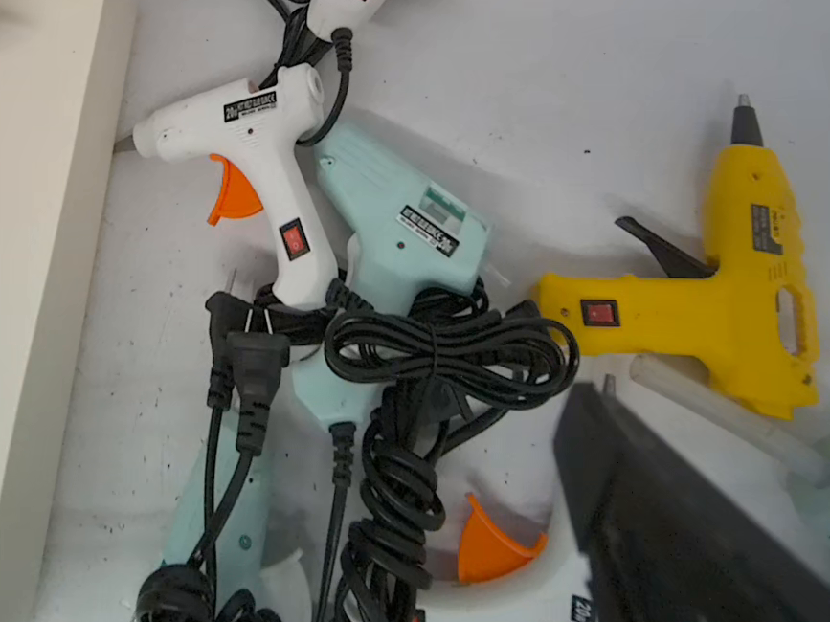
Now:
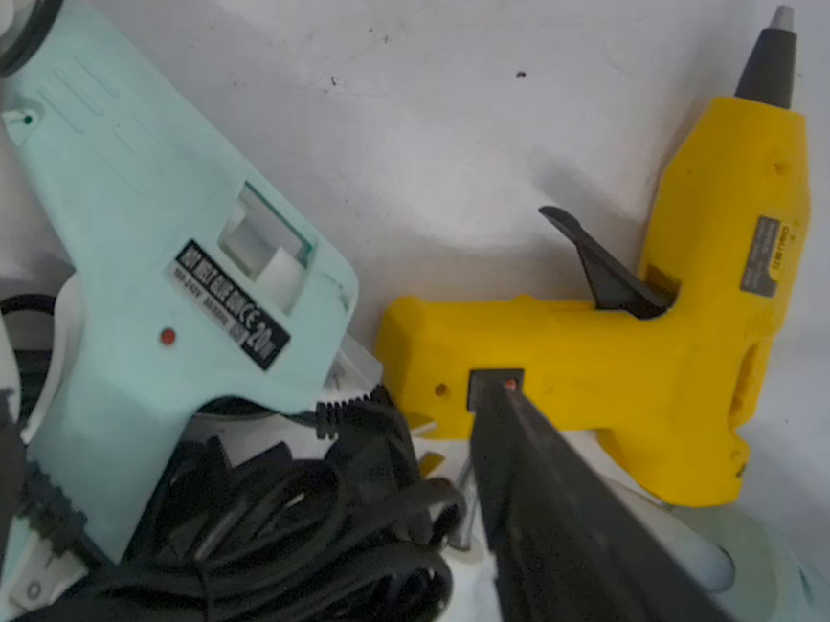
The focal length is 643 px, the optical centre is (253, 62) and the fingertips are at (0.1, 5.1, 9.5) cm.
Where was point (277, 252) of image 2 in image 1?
[449, 216]
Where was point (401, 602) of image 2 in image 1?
[536, 349]
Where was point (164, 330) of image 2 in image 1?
[398, 242]
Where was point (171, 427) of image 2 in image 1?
[410, 284]
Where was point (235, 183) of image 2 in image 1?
[424, 184]
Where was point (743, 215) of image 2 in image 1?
[741, 205]
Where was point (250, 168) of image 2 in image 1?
[432, 182]
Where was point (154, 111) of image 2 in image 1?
[384, 156]
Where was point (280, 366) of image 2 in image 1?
[456, 256]
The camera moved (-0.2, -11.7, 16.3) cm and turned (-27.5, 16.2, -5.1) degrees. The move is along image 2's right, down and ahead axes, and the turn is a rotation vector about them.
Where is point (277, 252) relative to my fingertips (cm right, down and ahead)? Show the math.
In image 1: (449, 216)
Lens distortion: small
Corrected for the turn = (449, 216) rotated by (27.5, -16.2, 5.1) degrees = (258, -92)
Shift in y = -92 - 252 = -344 px
Pixels from centre = -92 - 62 = -154 px
Depth = (focal length * move down - pixels from centre * move ahead) / shift = (643 * (-11.7) - (-154) * 16.3) / (-344) = (-7523.1 - (-2510.2)) / (-344) = -5012.9 / (-344) = 14.6 cm
Right of the camera ~ 0.5 cm
Down from the camera ~ 4.0 cm
Offset = (right, down, depth) - fingertips = (0.5, 4.0, 14.6) - (0.1, 5.1, 9.5) = (0.4, -1.1, 5.1) cm
If I closed now, would that point be between the fingertips? no
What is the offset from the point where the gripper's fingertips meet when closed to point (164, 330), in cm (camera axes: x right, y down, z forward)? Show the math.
In image 1: (398, 242)
Lens distortion: small
Corrected for the turn = (398, 242) rotated by (27.5, -16.2, 5.1) degrees = (208, -72)
Shift in y = -72 - 330 = -402 px
Pixels from centre = -72 - 62 = -134 px
Depth = (focal length * move down - pixels from centre * move ahead) / shift = (643 * (-11.7) - (-134) * 16.3) / (-402) = (-7523.1 - (-2184.2)) / (-402) = -5338.9 / (-402) = 13.3 cm
Right of the camera ~ -1.8 cm
Down from the camera ~ 5.2 cm
Offset = (right, down, depth) - fingertips = (-1.8, 5.2, 13.3) - (0.1, 5.1, 9.5) = (-1.9, 0.1, 3.8) cm
If I closed now, would that point be between the fingertips? no
